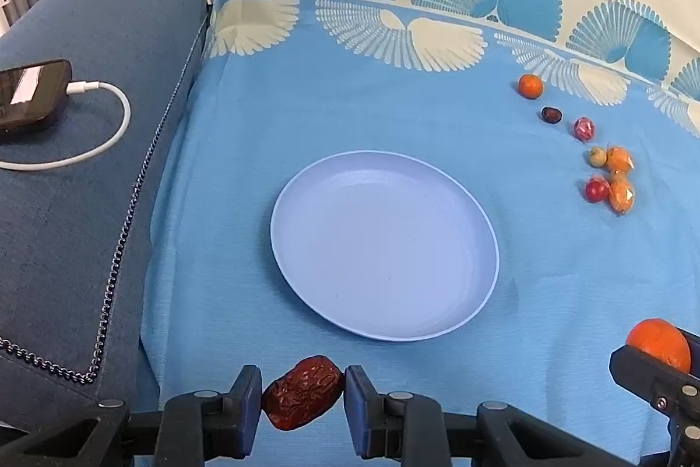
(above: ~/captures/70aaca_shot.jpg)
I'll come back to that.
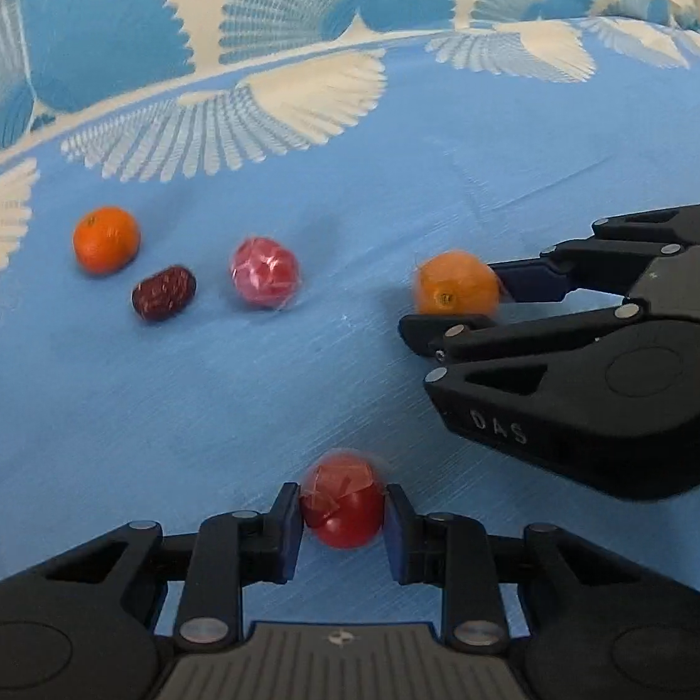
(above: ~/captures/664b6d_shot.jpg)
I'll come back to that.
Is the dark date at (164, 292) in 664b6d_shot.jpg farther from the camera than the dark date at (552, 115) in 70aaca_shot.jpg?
no
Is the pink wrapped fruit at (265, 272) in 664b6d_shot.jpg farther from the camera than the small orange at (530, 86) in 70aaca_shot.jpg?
no
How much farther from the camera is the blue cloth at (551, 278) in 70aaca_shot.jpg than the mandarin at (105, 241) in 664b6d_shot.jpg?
16.4 cm
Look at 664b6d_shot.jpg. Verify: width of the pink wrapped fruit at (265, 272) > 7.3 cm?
no
